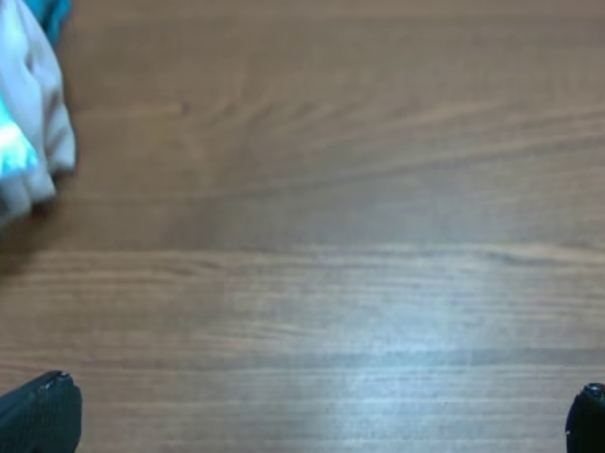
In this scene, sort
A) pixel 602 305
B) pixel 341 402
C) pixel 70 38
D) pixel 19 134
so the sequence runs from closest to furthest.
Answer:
pixel 19 134, pixel 341 402, pixel 602 305, pixel 70 38

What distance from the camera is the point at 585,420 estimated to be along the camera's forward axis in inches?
3.49

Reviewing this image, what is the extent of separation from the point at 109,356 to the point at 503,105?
336 mm

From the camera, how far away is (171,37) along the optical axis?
0.427 metres

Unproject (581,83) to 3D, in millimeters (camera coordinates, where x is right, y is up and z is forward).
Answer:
(227, 116, 405)

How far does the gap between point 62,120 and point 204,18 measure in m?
0.149

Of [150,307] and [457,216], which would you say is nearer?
[150,307]

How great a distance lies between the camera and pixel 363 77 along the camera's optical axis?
16.11 inches

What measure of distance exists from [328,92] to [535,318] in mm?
223

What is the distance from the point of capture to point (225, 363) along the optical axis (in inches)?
12.71

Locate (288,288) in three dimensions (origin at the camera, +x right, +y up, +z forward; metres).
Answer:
(-0.008, -0.041, 0.341)

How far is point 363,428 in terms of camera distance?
307 mm

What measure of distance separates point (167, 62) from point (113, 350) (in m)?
0.227

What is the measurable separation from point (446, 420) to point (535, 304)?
0.097 metres

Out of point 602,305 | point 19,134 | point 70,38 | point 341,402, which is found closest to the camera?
point 19,134

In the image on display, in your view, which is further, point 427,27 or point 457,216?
point 427,27

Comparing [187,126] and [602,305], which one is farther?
[187,126]

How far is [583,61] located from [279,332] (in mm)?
332

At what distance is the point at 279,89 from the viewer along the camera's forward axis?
0.405 meters

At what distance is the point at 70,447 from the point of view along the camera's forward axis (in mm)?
97

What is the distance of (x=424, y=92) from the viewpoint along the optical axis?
1.320ft

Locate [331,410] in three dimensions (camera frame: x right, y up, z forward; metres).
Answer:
(0.018, -0.111, 0.311)

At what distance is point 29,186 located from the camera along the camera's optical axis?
12.56 inches
